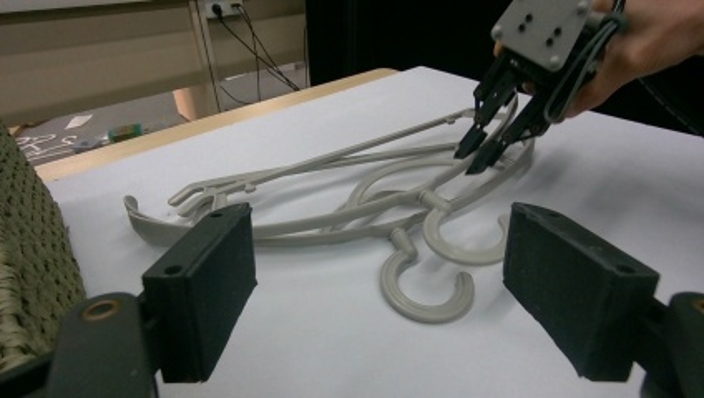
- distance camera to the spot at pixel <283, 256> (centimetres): 28.1
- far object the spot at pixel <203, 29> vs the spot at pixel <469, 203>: spot at pixel <203, 29>
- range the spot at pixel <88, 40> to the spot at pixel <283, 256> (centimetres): 153.0
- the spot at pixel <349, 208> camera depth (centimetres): 31.2
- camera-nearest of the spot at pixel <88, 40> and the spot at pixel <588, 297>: spot at pixel <588, 297>
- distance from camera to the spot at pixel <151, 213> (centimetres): 32.6
